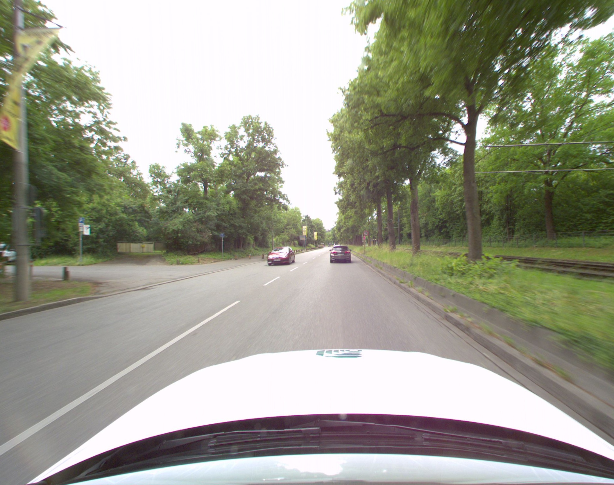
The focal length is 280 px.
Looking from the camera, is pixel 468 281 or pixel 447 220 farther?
pixel 447 220

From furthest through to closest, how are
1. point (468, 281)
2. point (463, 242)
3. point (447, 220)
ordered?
point (447, 220) → point (463, 242) → point (468, 281)

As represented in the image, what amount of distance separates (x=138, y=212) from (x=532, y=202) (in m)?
39.6

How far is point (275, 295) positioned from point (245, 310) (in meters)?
2.00

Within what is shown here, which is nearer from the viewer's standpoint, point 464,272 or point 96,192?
point 464,272

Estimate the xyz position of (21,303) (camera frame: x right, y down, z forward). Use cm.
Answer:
(-772, 163, 856)

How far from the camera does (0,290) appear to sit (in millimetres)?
10615

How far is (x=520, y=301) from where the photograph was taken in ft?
15.3

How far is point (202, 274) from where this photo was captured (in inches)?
689

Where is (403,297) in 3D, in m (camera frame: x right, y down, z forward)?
(2.78, 1.55, 7.80)

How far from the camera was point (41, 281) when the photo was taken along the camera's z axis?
14668 millimetres

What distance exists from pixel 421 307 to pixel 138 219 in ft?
92.3

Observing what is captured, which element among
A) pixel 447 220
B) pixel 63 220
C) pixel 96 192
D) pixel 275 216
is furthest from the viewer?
pixel 275 216

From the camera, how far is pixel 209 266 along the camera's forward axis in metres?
24.2

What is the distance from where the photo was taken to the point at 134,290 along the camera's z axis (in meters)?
11.7

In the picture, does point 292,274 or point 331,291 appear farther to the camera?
point 292,274

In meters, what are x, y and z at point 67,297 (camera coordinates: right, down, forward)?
(-7.28, 1.67, 9.46)

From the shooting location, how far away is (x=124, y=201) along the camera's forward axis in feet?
92.8

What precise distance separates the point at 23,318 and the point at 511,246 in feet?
113

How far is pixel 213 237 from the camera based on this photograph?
105 ft

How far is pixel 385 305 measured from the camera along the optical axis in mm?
6922

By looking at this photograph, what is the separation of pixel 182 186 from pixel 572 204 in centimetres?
4107

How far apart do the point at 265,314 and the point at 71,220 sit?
1058 cm
